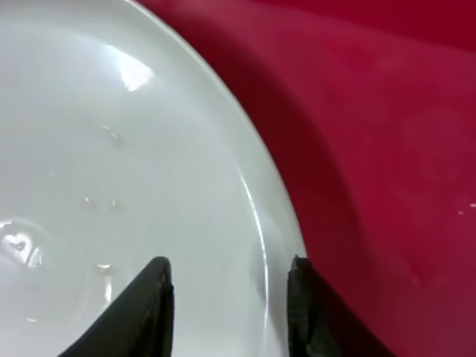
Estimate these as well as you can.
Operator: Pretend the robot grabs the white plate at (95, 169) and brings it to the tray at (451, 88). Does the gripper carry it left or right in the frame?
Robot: right
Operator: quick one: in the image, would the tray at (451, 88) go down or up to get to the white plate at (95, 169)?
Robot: down
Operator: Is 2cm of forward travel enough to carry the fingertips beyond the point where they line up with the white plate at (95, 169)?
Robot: Nope
